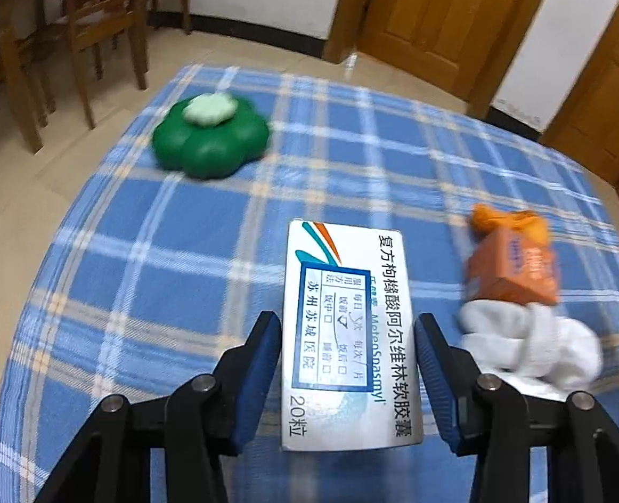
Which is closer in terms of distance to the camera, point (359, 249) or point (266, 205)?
point (359, 249)

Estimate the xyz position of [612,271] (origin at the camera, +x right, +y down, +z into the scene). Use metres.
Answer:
(0.319, 0.027, 0.237)

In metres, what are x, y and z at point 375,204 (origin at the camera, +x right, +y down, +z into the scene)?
(0.048, -0.034, 0.237)

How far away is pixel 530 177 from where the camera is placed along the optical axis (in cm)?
30.5

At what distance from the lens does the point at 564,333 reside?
0.130 m

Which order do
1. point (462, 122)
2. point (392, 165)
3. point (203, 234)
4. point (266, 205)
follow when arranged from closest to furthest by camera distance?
point (203, 234) → point (266, 205) → point (392, 165) → point (462, 122)

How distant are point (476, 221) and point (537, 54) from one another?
1.642m

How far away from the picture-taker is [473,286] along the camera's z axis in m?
0.188

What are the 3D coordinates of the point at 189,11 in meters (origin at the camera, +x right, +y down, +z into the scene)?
(-0.870, -1.579, 1.668)

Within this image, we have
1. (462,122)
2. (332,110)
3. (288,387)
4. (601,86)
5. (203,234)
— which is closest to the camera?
(288,387)

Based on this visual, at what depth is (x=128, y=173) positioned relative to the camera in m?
0.221

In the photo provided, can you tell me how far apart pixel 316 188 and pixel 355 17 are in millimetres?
1849

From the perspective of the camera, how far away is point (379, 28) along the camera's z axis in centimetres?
165.1

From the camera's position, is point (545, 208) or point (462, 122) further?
point (462, 122)

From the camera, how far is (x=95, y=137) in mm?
1068

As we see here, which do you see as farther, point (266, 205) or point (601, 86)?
point (601, 86)

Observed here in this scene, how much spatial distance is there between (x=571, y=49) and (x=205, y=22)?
2.189m

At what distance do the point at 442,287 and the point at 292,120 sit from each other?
0.651 feet

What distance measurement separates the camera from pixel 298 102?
30.8 centimetres

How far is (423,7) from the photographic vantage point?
55.94 inches

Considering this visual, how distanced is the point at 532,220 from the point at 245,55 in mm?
1839

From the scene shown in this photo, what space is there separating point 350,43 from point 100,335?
204.8cm

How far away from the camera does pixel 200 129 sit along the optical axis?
0.717ft
